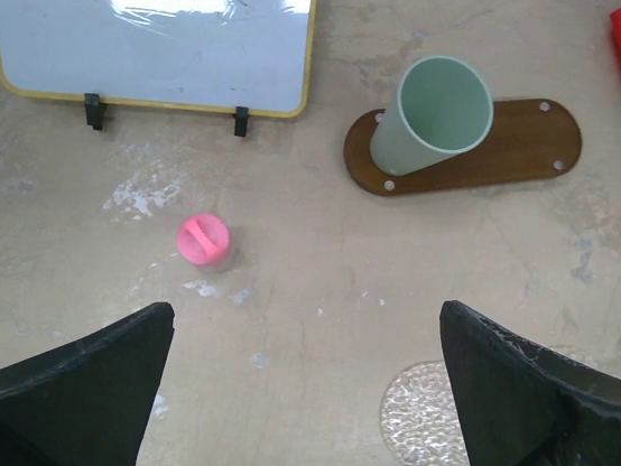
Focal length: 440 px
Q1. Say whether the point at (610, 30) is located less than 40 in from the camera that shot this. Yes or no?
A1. Yes

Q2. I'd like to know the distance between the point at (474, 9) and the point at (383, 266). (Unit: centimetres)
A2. Roughly 36.4 cm

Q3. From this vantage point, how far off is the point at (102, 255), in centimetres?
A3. Roughly 45.6 cm

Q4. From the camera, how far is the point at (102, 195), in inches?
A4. Roughly 18.2 in

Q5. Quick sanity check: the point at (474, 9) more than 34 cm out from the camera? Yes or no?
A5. Yes

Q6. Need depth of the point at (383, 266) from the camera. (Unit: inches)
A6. Roughly 19.7 in

